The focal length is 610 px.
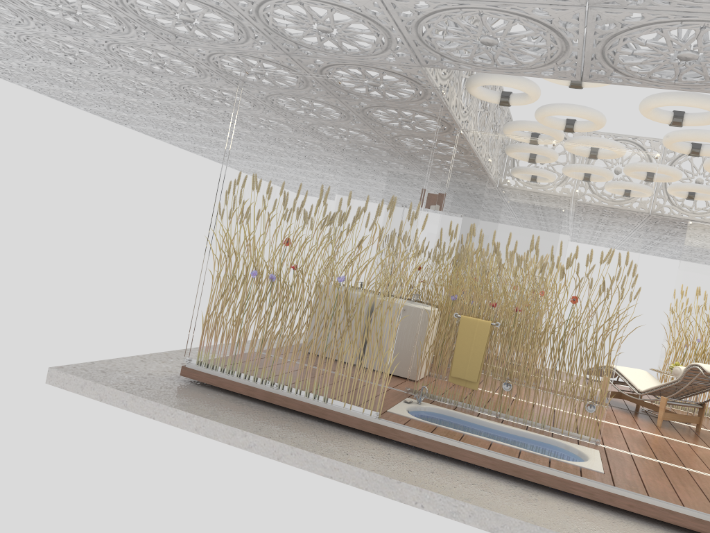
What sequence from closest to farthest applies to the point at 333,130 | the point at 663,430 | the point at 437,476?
the point at 437,476, the point at 333,130, the point at 663,430

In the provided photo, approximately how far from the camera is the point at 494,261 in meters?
5.76

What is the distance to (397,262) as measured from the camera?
4.77 m

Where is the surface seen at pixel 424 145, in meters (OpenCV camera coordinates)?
(0.54, -0.93, 4.74)

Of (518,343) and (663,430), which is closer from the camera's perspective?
(518,343)

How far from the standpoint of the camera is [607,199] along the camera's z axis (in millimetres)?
5465

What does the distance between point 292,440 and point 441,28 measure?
3002 millimetres

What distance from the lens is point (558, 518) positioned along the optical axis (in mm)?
3907

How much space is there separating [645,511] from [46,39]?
7049 millimetres

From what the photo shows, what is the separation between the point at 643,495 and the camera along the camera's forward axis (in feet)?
13.8

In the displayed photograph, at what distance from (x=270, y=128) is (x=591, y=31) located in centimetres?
262

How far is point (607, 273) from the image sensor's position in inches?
214

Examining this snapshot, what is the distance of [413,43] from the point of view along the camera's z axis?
175 inches

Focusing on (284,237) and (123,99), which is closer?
(284,237)

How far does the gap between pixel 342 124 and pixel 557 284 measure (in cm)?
241

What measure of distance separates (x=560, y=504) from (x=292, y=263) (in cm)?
267

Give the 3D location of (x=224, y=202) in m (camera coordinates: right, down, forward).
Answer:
(-1.12, -0.55, 5.29)

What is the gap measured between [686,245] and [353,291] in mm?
5977

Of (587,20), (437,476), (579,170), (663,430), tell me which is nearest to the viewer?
(587,20)

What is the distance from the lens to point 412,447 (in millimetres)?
4800

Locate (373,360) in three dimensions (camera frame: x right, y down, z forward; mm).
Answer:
(143, 733, 4794)

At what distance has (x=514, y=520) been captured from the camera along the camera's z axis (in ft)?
12.3

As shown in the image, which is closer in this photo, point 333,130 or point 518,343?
point 333,130
